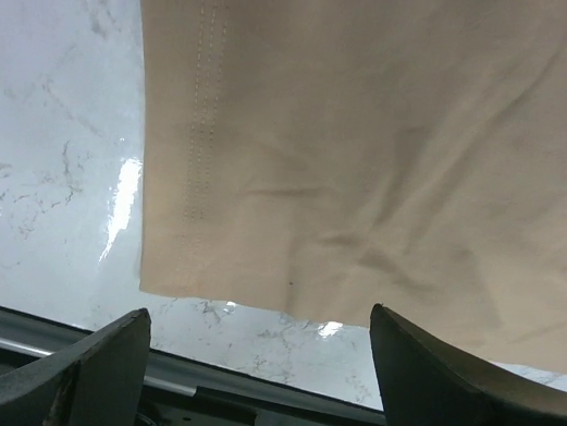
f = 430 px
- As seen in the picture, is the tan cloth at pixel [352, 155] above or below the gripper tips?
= Above
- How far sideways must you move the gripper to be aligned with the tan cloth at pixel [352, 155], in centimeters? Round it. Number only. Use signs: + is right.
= +3
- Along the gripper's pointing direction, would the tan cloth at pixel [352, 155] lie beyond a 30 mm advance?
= Yep
